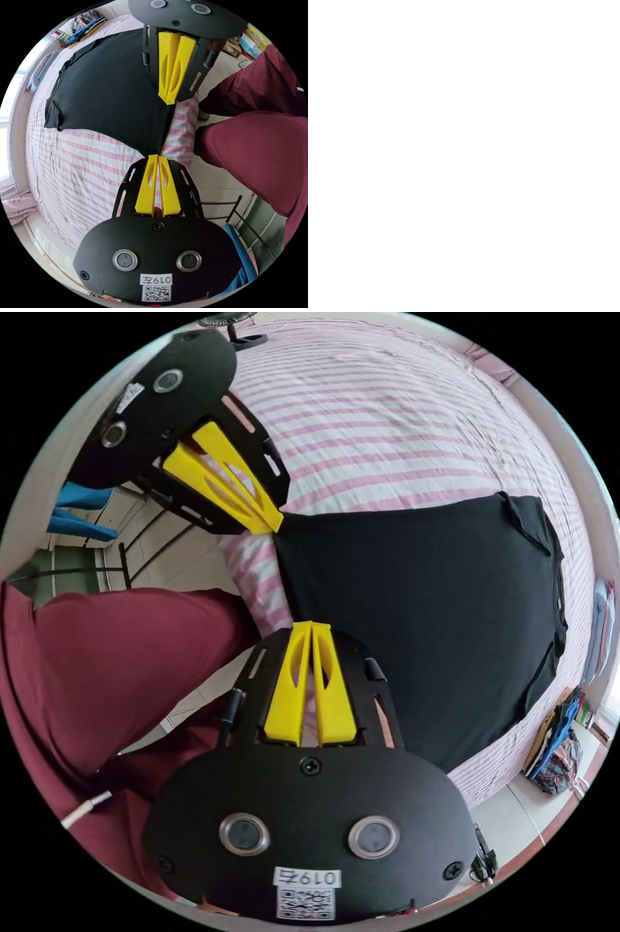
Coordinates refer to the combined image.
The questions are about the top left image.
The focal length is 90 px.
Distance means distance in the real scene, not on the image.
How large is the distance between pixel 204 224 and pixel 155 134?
0.169m

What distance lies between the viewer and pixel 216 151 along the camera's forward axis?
0.776 feet

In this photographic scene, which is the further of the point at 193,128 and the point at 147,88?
the point at 193,128

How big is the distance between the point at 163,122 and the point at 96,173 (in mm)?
225

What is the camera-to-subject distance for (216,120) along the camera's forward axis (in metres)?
0.679

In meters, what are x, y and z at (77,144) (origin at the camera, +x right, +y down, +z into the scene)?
(-0.242, -0.032, 0.228)

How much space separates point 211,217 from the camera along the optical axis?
2.545 feet

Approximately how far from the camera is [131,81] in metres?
0.175

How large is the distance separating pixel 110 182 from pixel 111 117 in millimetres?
165

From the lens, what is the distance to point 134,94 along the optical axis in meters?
0.179

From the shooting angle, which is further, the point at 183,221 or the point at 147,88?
the point at 147,88

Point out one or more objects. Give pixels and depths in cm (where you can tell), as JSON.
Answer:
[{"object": "pink-striped bed", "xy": [79, 179], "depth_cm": 24.7}, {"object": "black t-shirt", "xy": [109, 86], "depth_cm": 18.5}, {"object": "metal rack", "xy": [237, 204]}]

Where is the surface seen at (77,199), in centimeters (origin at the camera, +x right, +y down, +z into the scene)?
(-30.5, 17.8, 25.9)

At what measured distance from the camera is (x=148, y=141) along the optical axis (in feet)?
0.623

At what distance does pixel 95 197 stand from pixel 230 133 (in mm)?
430

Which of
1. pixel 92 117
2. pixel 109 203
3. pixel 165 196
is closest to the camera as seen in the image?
pixel 165 196

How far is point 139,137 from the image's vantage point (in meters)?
0.190

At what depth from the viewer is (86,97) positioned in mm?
199
